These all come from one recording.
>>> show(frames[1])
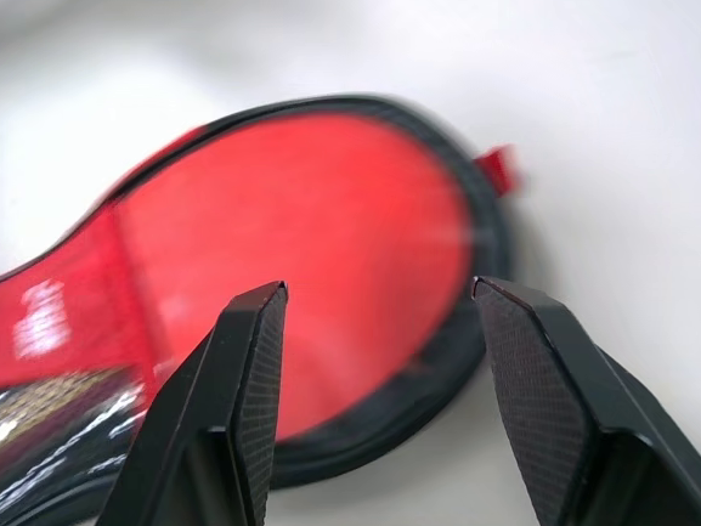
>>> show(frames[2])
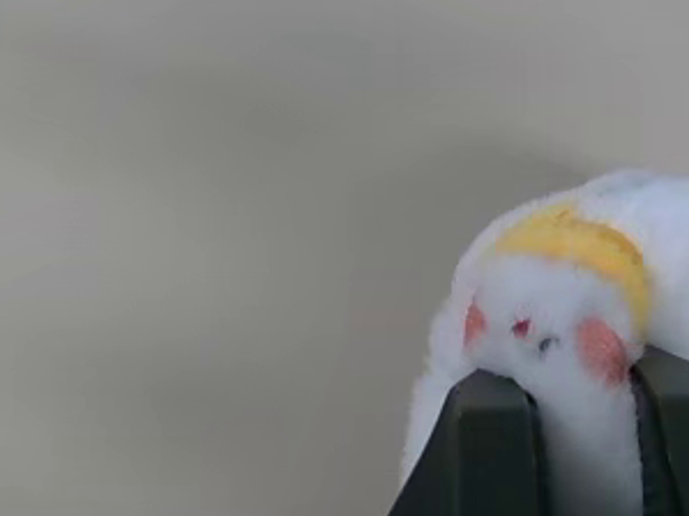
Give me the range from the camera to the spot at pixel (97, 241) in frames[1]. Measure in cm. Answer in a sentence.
The spot at pixel (97, 241) in frames[1] sits about 21.9cm away.

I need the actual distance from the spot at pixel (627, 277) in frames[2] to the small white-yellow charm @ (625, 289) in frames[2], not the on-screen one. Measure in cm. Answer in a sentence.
The distance is about 0.2cm.

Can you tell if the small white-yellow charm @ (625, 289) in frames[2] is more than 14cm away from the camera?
no

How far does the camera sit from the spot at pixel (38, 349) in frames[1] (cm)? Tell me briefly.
Somewhere near 20.4cm.

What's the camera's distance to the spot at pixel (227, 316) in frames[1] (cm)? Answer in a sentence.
I'd estimate 7.8cm.

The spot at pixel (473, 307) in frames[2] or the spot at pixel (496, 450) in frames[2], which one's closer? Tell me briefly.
Looks like the spot at pixel (496, 450) in frames[2].

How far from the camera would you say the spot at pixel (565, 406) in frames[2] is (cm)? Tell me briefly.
Looks like 7.7cm.

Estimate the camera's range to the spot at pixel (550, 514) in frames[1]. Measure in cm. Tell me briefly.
7.2cm.

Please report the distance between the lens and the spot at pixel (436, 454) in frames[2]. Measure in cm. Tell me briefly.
Looks like 7.3cm.

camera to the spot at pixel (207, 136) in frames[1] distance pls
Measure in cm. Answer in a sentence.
It's 23.2cm away.

